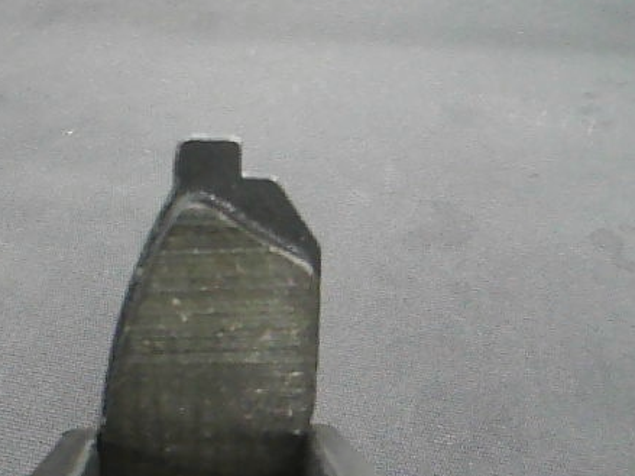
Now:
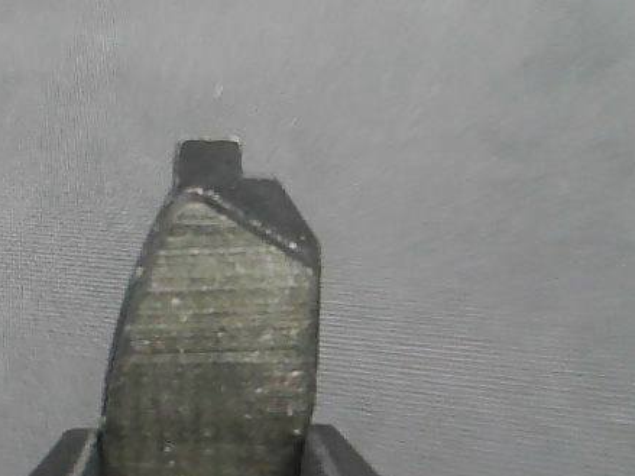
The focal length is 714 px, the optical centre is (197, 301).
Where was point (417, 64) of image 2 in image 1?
[335, 228]
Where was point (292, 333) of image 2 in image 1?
moved
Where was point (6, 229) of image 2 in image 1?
[25, 290]
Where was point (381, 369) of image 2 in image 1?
hidden
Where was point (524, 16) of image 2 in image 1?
[409, 211]
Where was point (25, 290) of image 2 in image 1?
[31, 327]
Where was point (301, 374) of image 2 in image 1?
moved
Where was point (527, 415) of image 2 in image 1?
[387, 436]
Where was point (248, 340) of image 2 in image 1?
moved
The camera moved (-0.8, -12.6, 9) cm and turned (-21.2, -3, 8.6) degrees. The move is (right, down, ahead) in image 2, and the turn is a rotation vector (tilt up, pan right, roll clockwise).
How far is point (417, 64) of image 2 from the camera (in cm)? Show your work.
Same point in image 1: (335, 228)
Lens distortion: small
With the camera's turn undone = (335, 228) rotated by (21.2, 3, -8.6) degrees = (358, -92)
Shift in y = -92 − 64 = -156 px
Pixels from centre = -92 − 301 = -393 px
Depth = (focal length × move down − pixels from centre × move ahead) / shift = (714 × (-12.6) − (-393) × 9) / (-156) = (-8996.4 − (-3537)) / (-156) = -5459.4 / (-156) = 35.0 cm
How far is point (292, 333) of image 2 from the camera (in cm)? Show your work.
Same point in image 1: it moved, so can't triangulate
Depth by eye ≈ 11.4 cm
